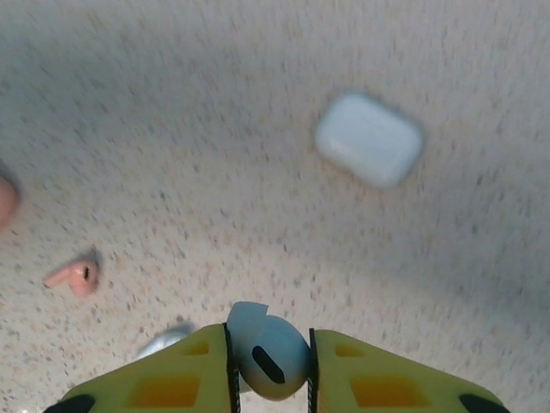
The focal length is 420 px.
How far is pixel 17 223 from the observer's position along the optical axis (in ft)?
0.830

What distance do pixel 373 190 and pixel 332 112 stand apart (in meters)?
0.054

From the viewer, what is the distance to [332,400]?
6.2cm

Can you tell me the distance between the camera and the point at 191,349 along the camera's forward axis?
0.079 metres

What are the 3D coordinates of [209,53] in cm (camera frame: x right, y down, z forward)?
(-4.4, -10.3, 27.7)

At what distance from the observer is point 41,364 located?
235 mm

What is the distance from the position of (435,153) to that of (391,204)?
0.145ft

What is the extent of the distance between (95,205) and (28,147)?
0.062 metres

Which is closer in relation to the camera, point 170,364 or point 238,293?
point 170,364

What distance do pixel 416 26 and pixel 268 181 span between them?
148mm

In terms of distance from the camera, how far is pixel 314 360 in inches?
2.98

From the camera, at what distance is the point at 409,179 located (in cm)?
25.6

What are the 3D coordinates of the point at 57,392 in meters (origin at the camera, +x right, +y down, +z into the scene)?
(-0.122, 0.105, 0.232)

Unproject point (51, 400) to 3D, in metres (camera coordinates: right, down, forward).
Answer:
(-0.126, 0.109, 0.231)

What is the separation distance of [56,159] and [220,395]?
9.65 inches

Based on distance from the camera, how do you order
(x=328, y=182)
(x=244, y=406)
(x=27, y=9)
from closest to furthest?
(x=244, y=406) < (x=328, y=182) < (x=27, y=9)

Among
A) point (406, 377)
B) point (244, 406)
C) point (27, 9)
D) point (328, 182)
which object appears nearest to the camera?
point (406, 377)

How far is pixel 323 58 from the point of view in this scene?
0.274m

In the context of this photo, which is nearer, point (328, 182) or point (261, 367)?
point (261, 367)

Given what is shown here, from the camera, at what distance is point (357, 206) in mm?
253

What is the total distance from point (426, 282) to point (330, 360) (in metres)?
0.186

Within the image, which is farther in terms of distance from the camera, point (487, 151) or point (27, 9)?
point (27, 9)

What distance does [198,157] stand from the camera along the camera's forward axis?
26.1cm
